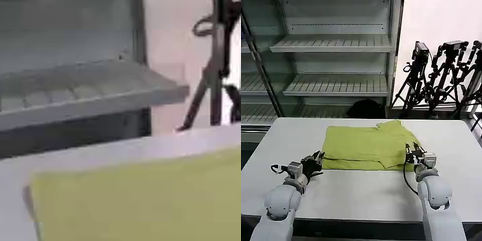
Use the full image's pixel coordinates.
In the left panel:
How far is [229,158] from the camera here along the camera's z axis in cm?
46.5

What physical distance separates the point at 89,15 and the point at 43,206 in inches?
38.70

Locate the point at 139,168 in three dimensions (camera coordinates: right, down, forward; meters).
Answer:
(0.019, 0.049, 0.453)

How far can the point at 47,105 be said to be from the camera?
3.141ft

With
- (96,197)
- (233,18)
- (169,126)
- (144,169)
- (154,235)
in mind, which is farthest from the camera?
(169,126)

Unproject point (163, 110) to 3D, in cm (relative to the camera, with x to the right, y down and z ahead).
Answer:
(13.4, -2.8, 145.5)

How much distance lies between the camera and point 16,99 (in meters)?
1.03

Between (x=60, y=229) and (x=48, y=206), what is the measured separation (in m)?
0.04

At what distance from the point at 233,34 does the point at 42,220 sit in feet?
3.39

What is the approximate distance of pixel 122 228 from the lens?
1.142ft

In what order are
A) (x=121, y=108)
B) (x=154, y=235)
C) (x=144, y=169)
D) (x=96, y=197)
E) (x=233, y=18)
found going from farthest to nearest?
(x=233, y=18)
(x=121, y=108)
(x=144, y=169)
(x=96, y=197)
(x=154, y=235)

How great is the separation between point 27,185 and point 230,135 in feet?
0.81

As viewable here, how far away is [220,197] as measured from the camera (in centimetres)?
38.7

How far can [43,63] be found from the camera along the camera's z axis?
1.29 meters

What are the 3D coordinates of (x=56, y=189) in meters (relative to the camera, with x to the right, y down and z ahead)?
(-0.061, 0.066, 0.413)

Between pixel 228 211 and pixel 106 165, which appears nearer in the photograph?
pixel 228 211

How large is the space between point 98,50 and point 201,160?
905mm

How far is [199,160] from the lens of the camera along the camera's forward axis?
0.47m

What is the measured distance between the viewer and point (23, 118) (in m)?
0.94

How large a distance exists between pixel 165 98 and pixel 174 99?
2.2cm

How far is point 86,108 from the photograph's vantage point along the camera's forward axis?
0.98m

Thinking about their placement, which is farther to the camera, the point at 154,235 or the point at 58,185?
the point at 58,185

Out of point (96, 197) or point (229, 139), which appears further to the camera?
point (229, 139)
